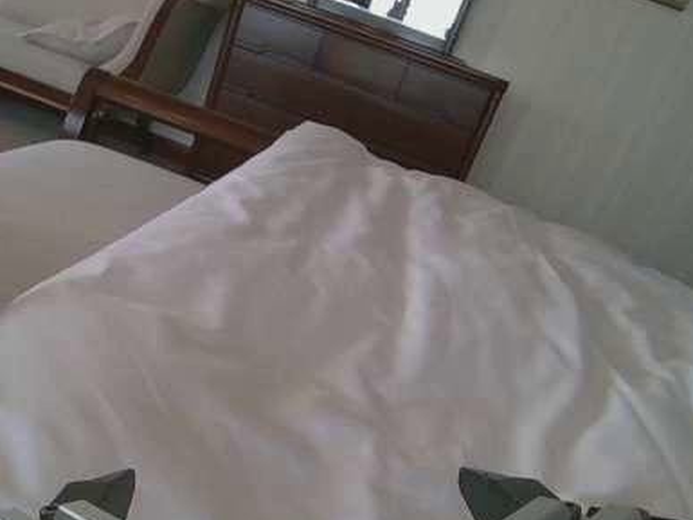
Prompt: How far is pixel (427, 267) to pixel (600, 33)? Use feet. Leave out the unit.
Response: 9.3

Prompt: Give me the depth of pixel (69, 236). Use feet. Leave out the unit.
Response: 3.3

Prompt: Please report the distance between the lens and pixel (125, 310). Use feet. Leave out the unit.
Response: 1.3

Prompt: I need to know if pixel (427, 267) is closer than 2 feet to the camera.
Response: No.

